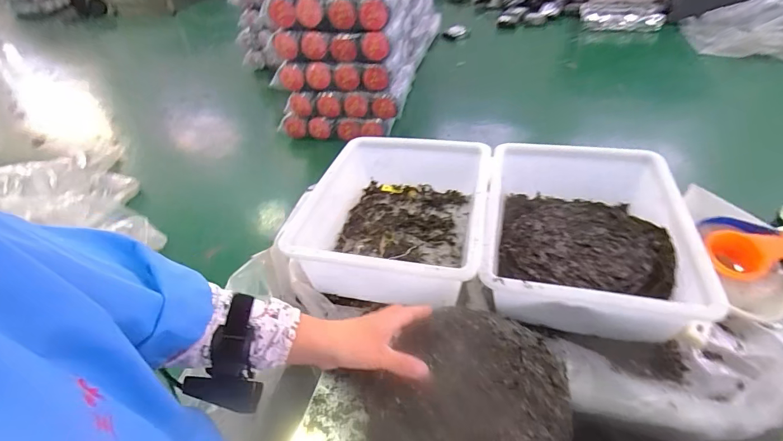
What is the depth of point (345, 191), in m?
0.626
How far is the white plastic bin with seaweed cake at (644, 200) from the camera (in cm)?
64.3
